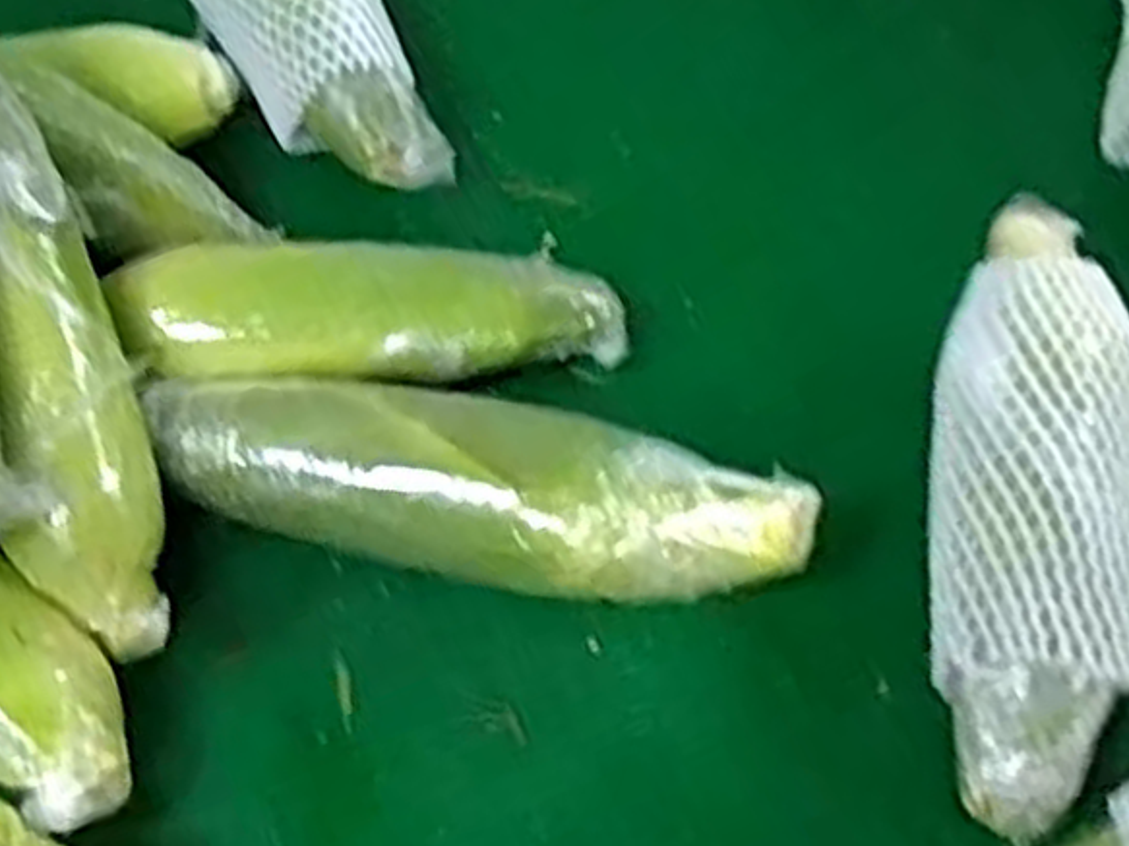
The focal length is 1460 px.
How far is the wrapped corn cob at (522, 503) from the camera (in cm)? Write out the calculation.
Edges: (143, 411), (814, 547)
Actual size ≈ 26.1 cm
Size in pixels = √((814 - 143)² + (547 - 411)²) = 685 px
Distance = focal length × actual size / size in pixels = 1460 × 26.1 / 685 = 55.6 cm
